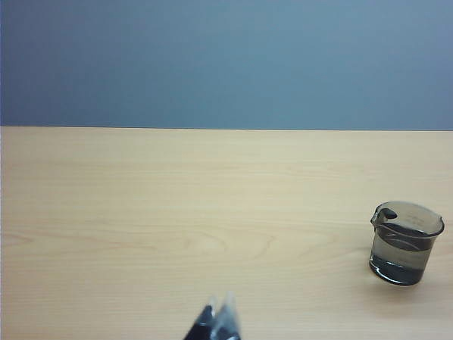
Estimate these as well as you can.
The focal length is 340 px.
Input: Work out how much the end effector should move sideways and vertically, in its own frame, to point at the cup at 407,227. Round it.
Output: 16 centimeters right; 11 centimeters down
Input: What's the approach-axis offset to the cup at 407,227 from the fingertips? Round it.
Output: 20 centimeters
